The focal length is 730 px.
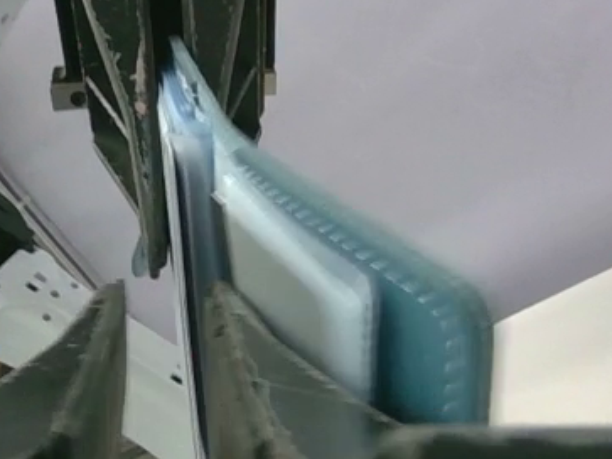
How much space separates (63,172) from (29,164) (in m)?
0.040

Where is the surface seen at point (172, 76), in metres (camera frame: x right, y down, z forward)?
(-0.037, -0.042, 0.197)

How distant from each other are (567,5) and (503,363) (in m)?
0.292

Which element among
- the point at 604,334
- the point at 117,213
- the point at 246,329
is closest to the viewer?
the point at 246,329

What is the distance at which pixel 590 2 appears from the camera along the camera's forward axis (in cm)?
61.3

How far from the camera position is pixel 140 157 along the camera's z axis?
0.650 feet

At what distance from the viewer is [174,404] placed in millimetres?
425

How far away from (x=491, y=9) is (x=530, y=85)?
0.072 metres

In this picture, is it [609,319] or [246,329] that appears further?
[609,319]

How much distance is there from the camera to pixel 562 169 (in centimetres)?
67.5

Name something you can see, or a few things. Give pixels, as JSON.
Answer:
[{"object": "holder", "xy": [437, 319]}, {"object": "thin pale credit card", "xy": [177, 235]}]

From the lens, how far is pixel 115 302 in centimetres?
13.5

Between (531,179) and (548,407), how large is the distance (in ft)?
0.684

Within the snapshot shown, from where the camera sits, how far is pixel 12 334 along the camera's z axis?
418mm

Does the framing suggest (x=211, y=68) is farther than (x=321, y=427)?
Yes

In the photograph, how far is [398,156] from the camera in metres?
0.690

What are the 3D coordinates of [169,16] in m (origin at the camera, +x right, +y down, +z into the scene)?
(-0.039, -0.061, 0.202)

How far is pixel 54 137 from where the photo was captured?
727mm
